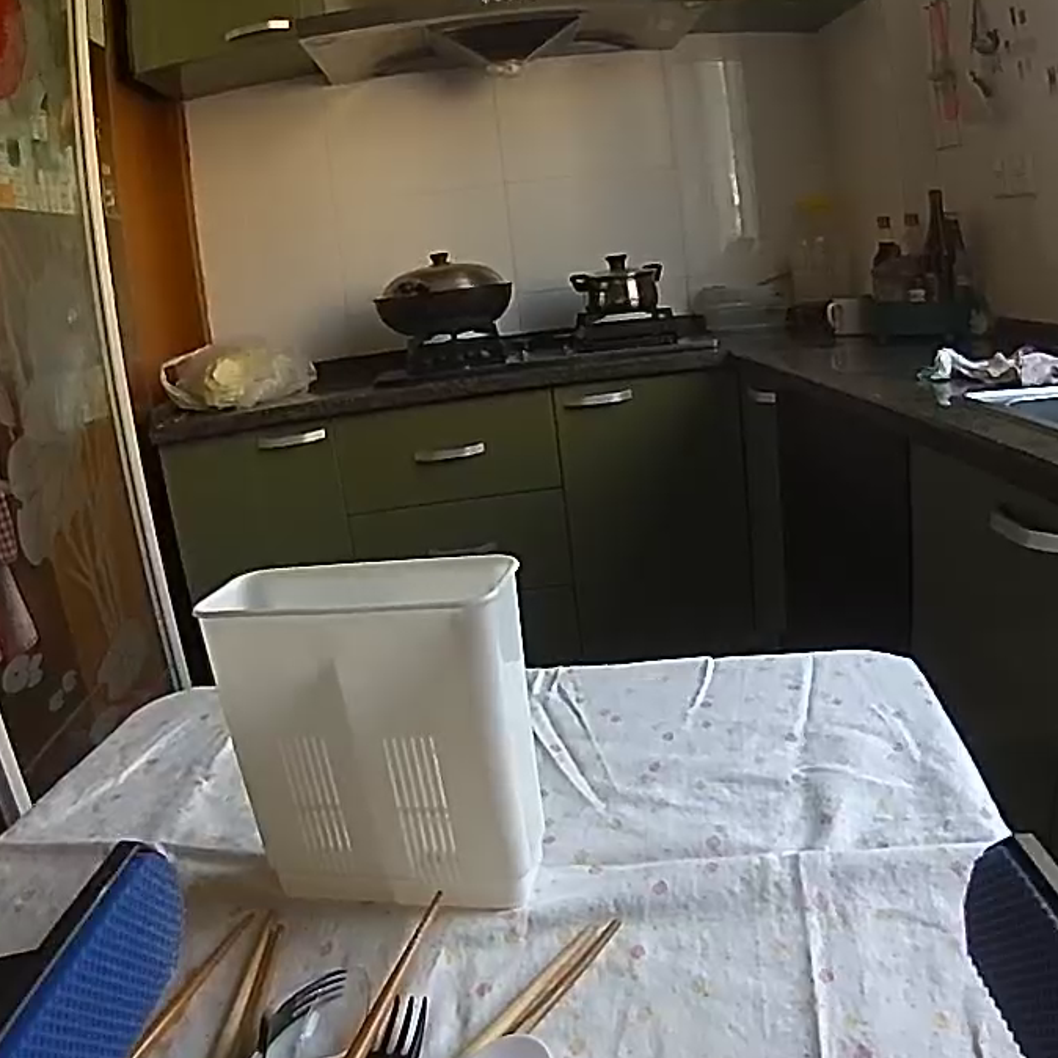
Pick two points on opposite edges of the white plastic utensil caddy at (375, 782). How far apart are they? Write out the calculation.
Physical span ≈ 16.5 cm
Endpoints: (354, 564), (387, 900)
Apparent span = √((387 - 354)² + (900 - 564)²) = 338 px
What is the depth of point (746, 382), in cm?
192.0
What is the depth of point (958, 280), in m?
1.891
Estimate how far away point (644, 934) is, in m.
0.418
